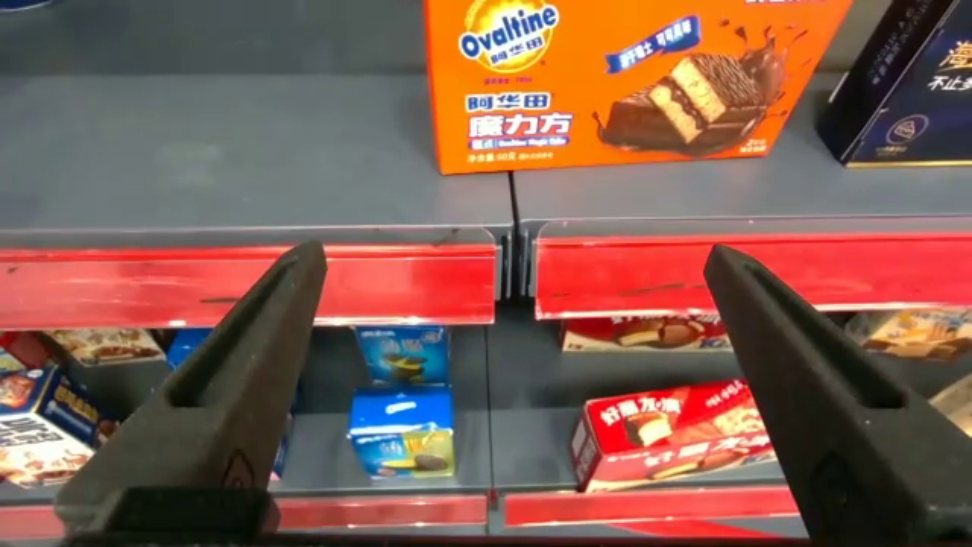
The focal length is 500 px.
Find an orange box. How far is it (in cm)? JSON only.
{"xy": [579, 82], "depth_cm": 24.3}
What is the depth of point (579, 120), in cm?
26.0
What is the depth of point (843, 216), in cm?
25.9
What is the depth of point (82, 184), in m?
0.258
